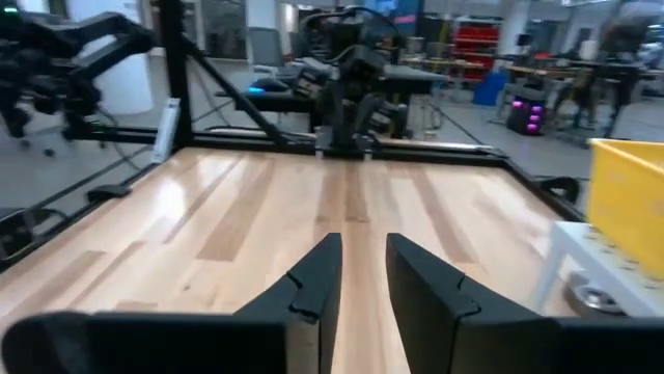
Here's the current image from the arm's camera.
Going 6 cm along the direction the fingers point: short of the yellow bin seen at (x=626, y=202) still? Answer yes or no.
Yes.
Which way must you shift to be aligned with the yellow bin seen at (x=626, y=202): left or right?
Right.
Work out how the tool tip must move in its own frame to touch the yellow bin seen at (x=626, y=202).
Right by 16.8 cm, down by 2.3 cm and forward by 9.2 cm.
